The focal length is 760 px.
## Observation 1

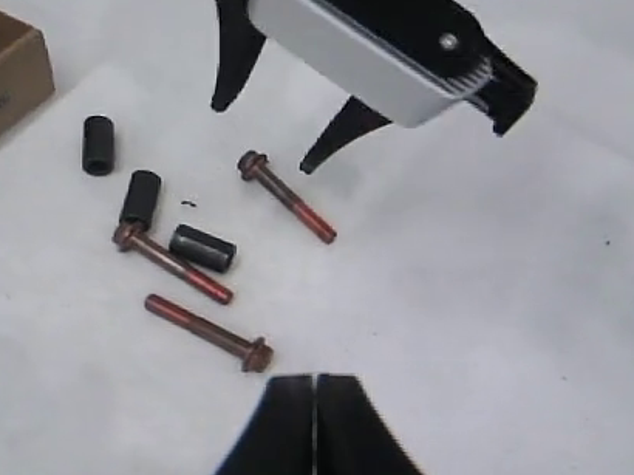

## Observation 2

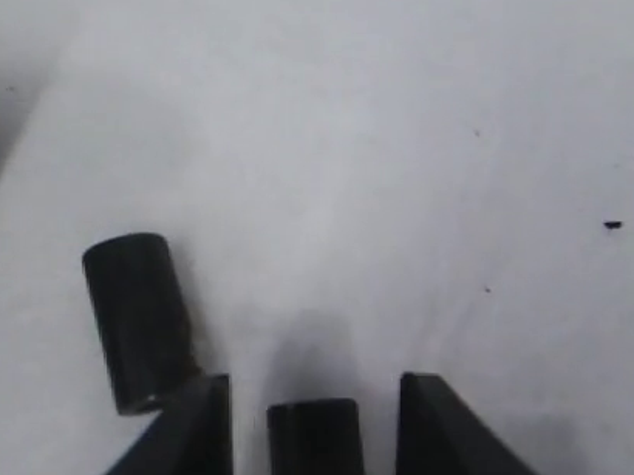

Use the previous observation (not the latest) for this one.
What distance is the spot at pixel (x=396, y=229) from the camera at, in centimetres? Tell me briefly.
The camera sees the spot at pixel (x=396, y=229) at a depth of 45.3 centimetres.
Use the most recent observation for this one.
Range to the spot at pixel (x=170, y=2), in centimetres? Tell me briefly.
The spot at pixel (x=170, y=2) sits 18.7 centimetres from the camera.
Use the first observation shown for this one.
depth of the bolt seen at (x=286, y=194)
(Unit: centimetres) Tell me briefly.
The z-distance from the camera to the bolt seen at (x=286, y=194) is 44.6 centimetres.
